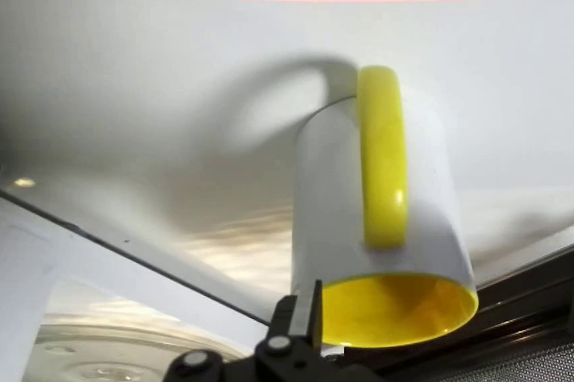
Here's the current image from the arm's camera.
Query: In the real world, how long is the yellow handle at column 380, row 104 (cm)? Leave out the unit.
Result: 7.2
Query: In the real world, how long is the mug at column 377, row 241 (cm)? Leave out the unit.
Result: 12.2
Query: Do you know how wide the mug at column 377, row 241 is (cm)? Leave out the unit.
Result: 7.2
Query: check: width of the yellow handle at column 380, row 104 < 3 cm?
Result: Yes.
